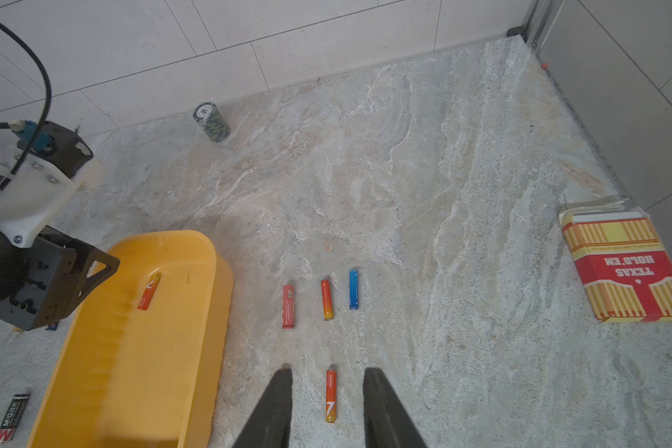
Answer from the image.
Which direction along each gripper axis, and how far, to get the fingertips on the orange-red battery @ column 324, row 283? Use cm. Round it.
The fingertips will meet the orange-red battery @ column 324, row 283 after a gripper-frame move of 1 centimeter to the left, 11 centimeters down and 20 centimeters forward.
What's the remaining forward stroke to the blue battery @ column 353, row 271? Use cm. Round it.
Approximately 21 centimeters.
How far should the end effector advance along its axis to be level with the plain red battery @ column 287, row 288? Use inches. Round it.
8 inches along the approach axis.
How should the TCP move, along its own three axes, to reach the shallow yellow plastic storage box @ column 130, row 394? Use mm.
You'd move 239 millimeters to the left, 225 millimeters down and 141 millimeters forward.
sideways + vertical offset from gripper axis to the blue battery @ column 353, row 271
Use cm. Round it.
The in-plane displacement from the gripper axis to the blue battery @ column 353, row 271 amounts to 3 centimeters to the right and 10 centimeters down.
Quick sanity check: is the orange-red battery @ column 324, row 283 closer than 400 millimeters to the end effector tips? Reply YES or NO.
YES.
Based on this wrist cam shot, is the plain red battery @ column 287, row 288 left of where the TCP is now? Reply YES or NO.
YES.
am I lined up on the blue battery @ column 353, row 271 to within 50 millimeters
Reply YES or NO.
NO.
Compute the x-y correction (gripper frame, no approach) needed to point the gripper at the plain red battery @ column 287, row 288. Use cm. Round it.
To center the plain red battery @ column 287, row 288 on the tool axis, the gripper moves 5 centimeters to the left and 12 centimeters down.
